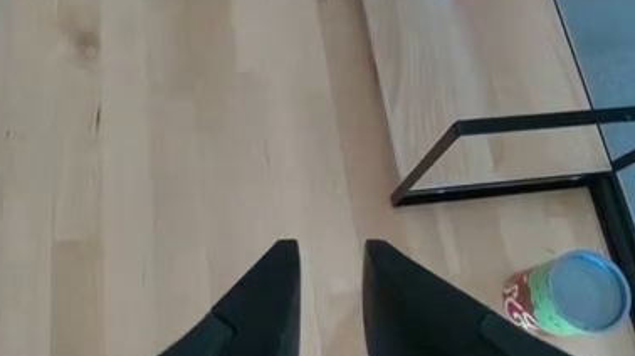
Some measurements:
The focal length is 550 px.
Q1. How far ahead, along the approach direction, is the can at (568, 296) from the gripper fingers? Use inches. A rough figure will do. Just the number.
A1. 11

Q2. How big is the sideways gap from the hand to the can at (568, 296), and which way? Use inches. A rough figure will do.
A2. right by 9

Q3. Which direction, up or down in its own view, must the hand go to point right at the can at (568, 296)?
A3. down

